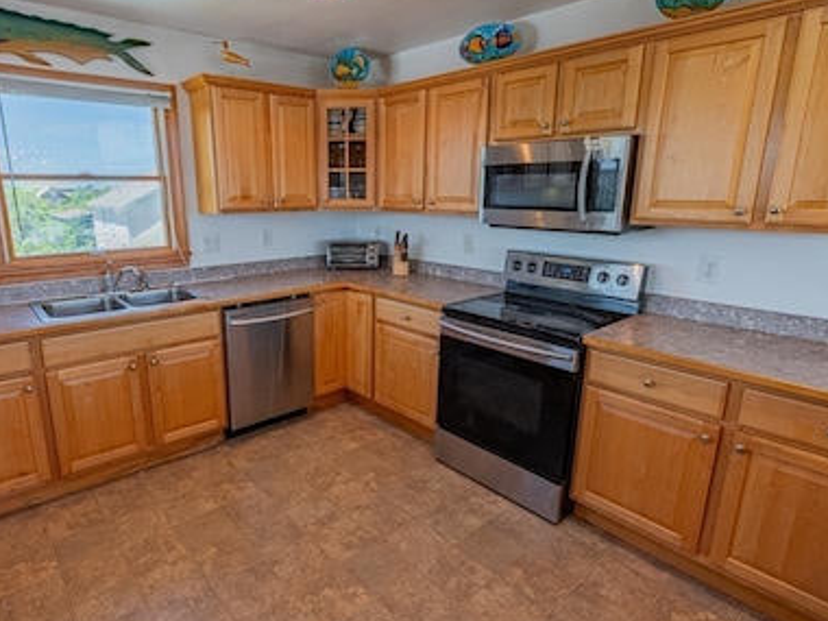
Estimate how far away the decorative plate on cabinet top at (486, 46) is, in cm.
286.1
